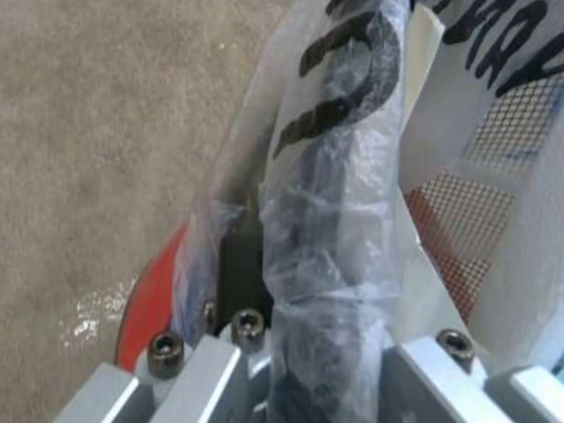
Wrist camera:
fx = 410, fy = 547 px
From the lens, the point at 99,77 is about 51.5 centimetres away.
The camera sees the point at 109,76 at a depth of 52.1 centimetres.
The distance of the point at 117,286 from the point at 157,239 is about 6.1 centimetres.
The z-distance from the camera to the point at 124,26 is 56.3 centimetres.
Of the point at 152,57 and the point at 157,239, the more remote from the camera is the point at 152,57.
